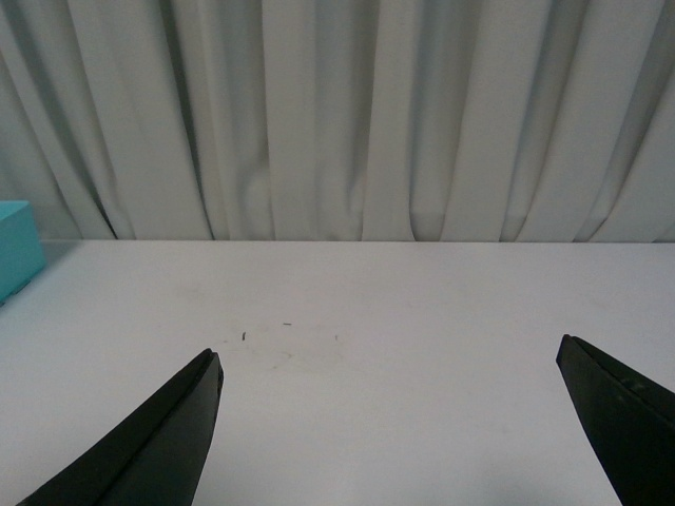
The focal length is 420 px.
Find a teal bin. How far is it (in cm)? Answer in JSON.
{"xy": [22, 257], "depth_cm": 55.9}
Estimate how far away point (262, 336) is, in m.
0.493
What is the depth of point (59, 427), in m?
0.392
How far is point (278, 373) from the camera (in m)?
0.444
